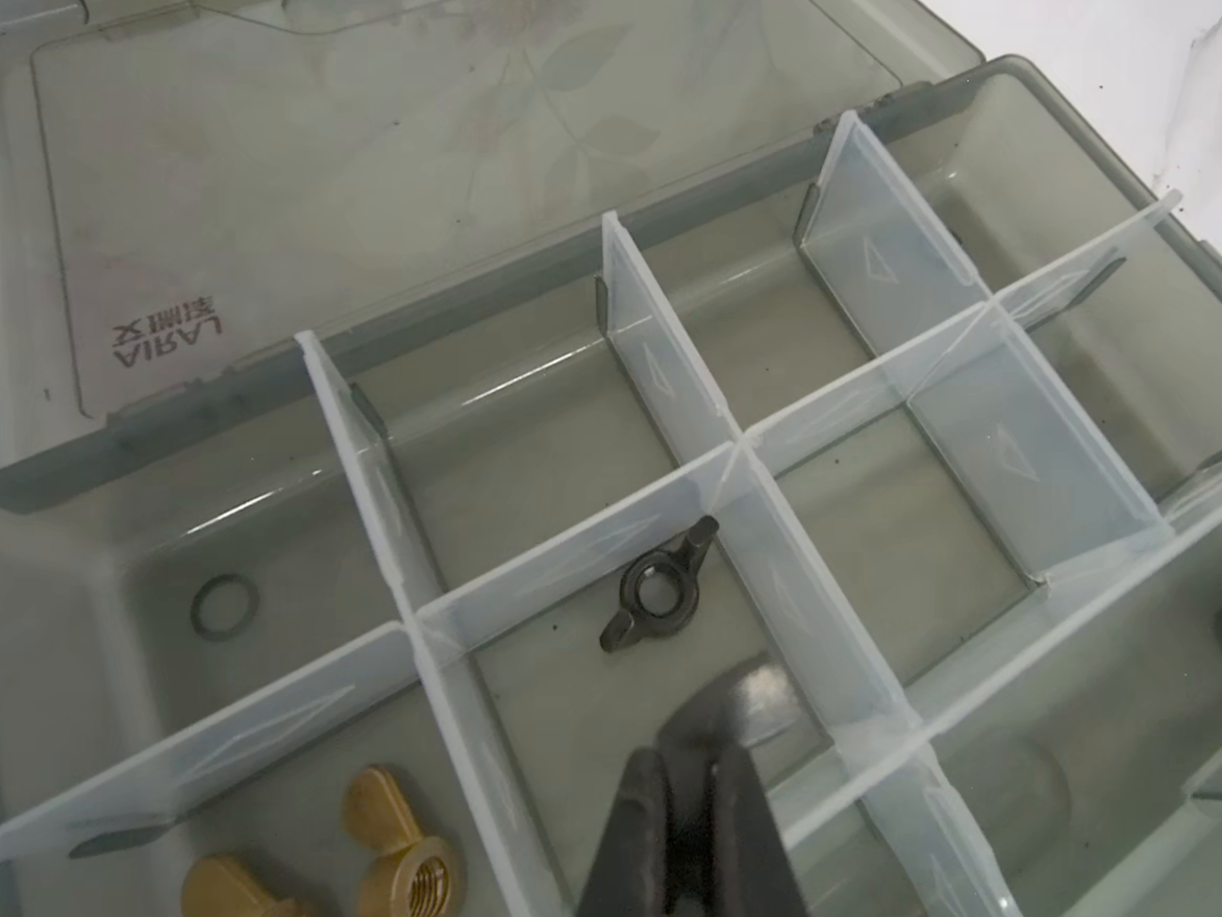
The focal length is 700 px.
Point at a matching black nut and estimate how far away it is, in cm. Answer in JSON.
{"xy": [648, 591], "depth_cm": 18.7}
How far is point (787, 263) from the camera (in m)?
0.23
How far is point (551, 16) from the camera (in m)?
0.27
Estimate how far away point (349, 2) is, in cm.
26.6
